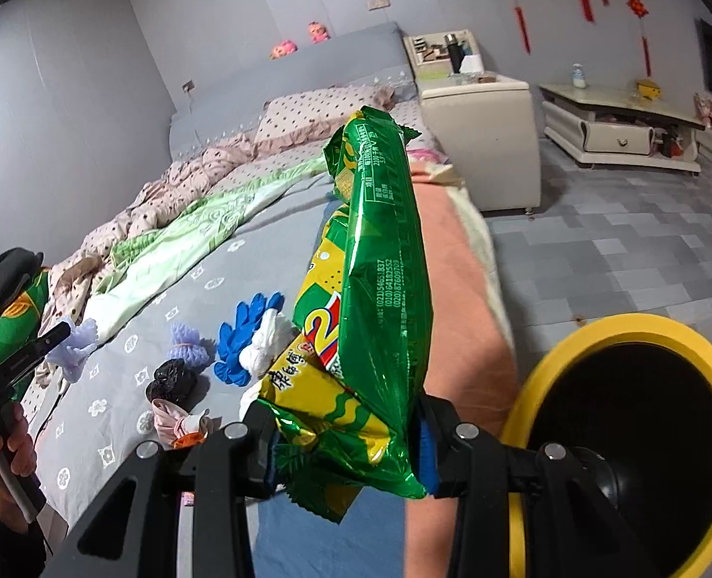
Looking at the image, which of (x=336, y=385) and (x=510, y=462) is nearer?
(x=510, y=462)

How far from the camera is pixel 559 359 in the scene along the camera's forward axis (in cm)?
20.6

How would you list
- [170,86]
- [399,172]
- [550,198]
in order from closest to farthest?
[399,172] → [550,198] → [170,86]

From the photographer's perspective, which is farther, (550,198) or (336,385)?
(550,198)

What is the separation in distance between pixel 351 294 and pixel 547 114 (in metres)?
2.469

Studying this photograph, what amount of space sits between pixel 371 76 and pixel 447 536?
2029 millimetres

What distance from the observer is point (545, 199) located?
1.263 metres

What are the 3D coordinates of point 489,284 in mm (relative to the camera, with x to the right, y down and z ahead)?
(165, -6, 351)

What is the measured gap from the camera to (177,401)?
0.318 metres

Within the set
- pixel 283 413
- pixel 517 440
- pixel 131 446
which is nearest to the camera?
pixel 283 413

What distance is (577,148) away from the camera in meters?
1.381

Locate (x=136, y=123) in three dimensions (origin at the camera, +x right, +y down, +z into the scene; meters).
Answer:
(-1.732, -1.330, 1.684)

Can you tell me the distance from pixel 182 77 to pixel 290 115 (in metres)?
1.504

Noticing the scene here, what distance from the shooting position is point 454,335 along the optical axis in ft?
0.967

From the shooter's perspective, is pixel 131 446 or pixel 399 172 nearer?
pixel 399 172

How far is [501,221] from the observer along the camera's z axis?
1.231 meters

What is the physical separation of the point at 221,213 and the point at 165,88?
2.365m

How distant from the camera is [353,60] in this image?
1.536 meters

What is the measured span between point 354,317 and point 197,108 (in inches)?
105.64

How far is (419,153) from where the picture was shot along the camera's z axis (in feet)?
2.328

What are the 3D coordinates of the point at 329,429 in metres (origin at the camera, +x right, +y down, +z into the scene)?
(-0.008, 0.045, 0.090)

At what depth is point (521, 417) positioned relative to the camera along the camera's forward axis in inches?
7.28

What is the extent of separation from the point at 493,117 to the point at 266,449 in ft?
4.122
